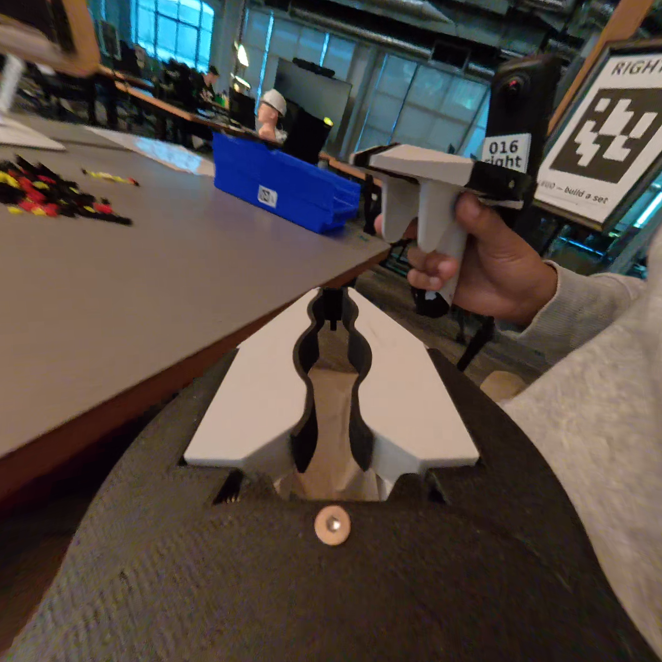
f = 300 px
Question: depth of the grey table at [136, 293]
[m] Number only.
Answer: 0.268

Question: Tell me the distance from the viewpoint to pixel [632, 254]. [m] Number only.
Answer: 2.888

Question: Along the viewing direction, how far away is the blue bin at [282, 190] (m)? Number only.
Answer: 0.602

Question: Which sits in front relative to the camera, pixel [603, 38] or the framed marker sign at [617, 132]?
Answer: framed marker sign at [617, 132]

